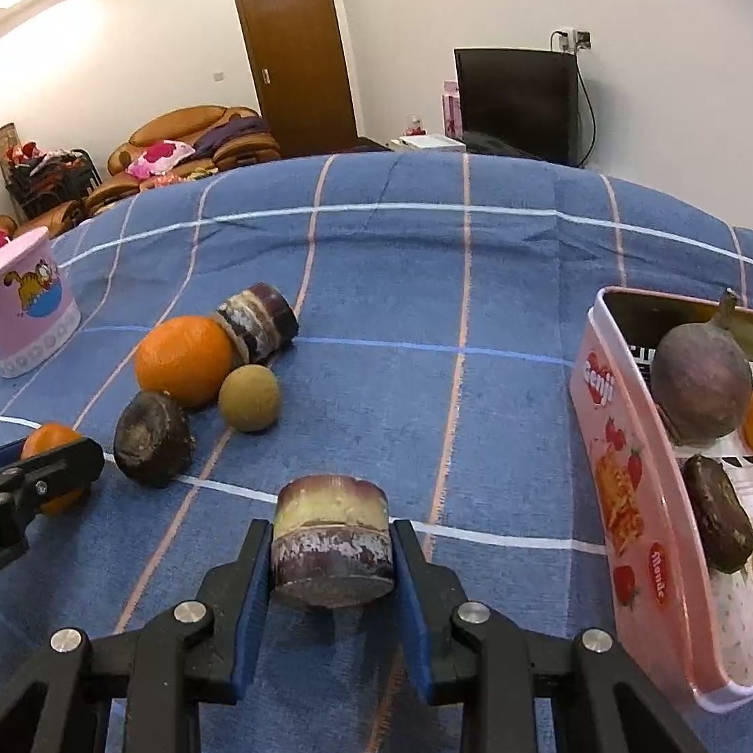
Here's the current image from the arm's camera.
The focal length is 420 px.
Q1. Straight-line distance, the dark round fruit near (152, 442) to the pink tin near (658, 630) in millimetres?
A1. Measured in 3D, the distance from the dark round fruit near (152, 442) to the pink tin near (658, 630) is 177 mm.

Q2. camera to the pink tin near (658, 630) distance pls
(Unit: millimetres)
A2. Measured from the camera, the pink tin near (658, 630) is 73 mm away.

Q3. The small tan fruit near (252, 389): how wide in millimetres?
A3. The physical width of the small tan fruit near (252, 389) comes out to 25 mm.

